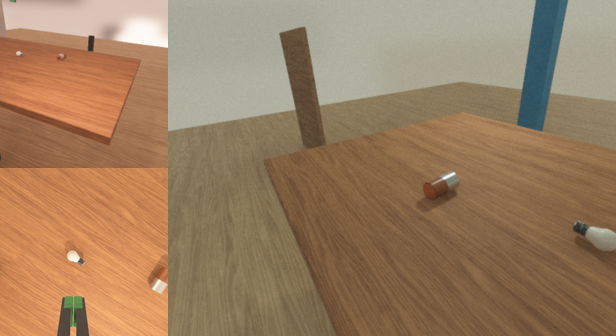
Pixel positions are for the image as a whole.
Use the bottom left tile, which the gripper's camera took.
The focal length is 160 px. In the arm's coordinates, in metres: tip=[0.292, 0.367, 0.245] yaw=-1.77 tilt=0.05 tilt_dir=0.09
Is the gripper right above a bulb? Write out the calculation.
Bulb: at (75, 257)
Going straight down, the gripper lands at: (75, 259)
Offset right in the picture ≈ 0.001 m
Offset up in the picture ≈ 0.003 m
Picture right, in the arm's axes = (cos(yaw), sin(yaw)) = (cos(-1.77), sin(-1.77)) = (-0.198, -0.980)
Picture up, in the arm's axes = (-sin(yaw), cos(yaw)) = (0.980, -0.198)
Move = offset right × picture right + offset up × picture up = 0.001 × (-0.198, -0.980) + 0.003 × (0.980, -0.198) = (0.003, -0.002) m
Target = tip + move = (0.292, 0.367) + (0.003, -0.002) = (0.295, 0.365) m
Distance to move = √(0.003² + (-0.002)²) = 0.004 m
Lined up (within 0.02 m)? 0.004 < 0.02, so yes
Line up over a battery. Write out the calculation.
Battery: at (161, 280)
Going straight down, the gripper lands at: (75, 259)
Offset right in the picture ≈ 0.216 m
Offset up in the picture ≈ -0.049 m
Picture right, in the arm's axes = (cos(yaw), sin(yaw)) = (cos(-1.77), sin(-1.77)) = (-0.198, -0.980)
Picture up, in the arm's axes = (-sin(yaw), cos(yaw)) = (0.980, -0.198)
Move = offset right × picture right + offset up × picture up = 0.216 × (-0.198, -0.980) + (-0.049) × (0.980, -0.198) = (-0.091, -0.202) m
Target = tip + move = (0.292, 0.367) + (-0.091, -0.202) = (0.201, 0.165) m
Distance to move = √((-0.091)² + (-0.202)²) = 0.222 m
Lined up before moving (within 0.02 m)? 0.222 ≥ 0.02, so no
